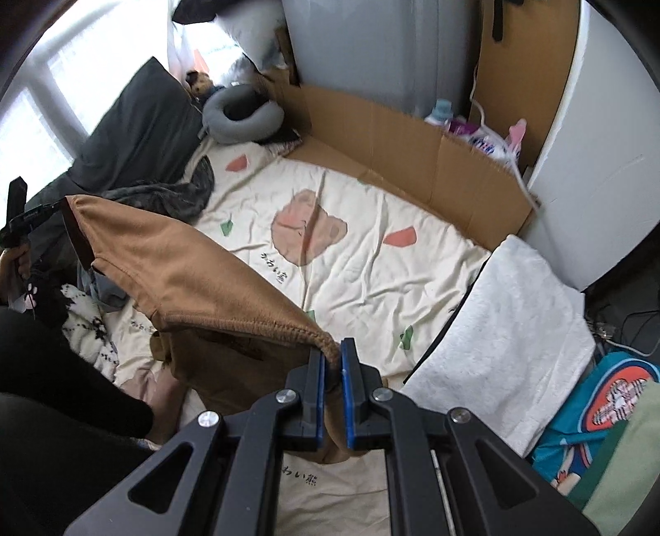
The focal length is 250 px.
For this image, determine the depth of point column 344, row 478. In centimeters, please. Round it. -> Roughly 36 centimeters.
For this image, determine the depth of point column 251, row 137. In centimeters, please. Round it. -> Roughly 70 centimeters.
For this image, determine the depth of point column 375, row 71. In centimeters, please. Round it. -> Roughly 44 centimeters.
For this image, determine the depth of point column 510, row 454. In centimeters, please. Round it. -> Roughly 5 centimeters.
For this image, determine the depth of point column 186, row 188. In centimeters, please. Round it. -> Roughly 66 centimeters.
